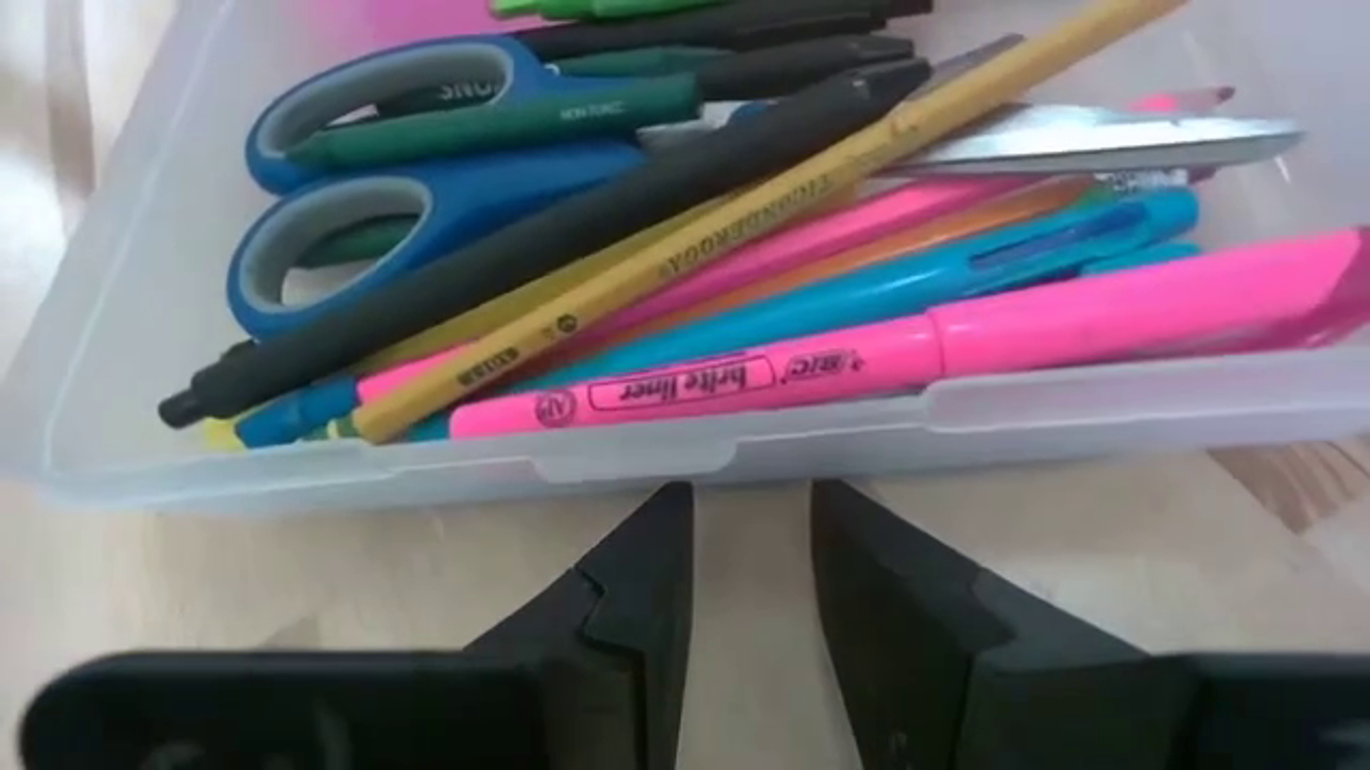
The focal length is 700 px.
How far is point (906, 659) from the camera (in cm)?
7.1
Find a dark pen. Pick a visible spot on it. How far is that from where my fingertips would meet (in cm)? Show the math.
Where the fingertips would meet: at (754, 507), depth ≈ 10.9 cm
Dark pen: at (754, 148), depth ≈ 11.1 cm
Forward = object depth - fingertip depth = 11.1 - 10.9 = 0.2 cm
Right of the fingertips ≈ 0.0 cm
Down from the fingertips ≈ -5.7 cm
Total distance = sqrt(forward^2 + right^2 + down^2) = sqrt(0.2^2 + 0.0^2 + (-5.7)^2) = 5.7 cm
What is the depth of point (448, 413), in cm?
11.9
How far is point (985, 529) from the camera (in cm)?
10.5
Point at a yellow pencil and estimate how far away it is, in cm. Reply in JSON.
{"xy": [1077, 35], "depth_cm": 10.5}
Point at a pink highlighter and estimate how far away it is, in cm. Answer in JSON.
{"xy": [1234, 291], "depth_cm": 9.4}
